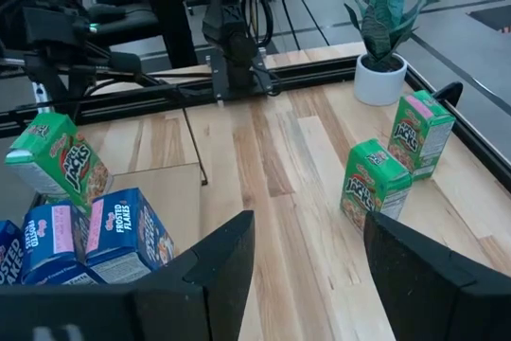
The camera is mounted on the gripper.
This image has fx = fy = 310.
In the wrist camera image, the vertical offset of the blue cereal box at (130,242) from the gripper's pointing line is 8.4 cm down.
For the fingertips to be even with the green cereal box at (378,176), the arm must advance 22.9 cm.
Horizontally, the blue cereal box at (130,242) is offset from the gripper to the left.
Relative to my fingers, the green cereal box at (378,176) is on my right.
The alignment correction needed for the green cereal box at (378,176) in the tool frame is 9.8 cm right and 7.1 cm down.
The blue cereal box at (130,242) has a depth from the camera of 24.7 cm.
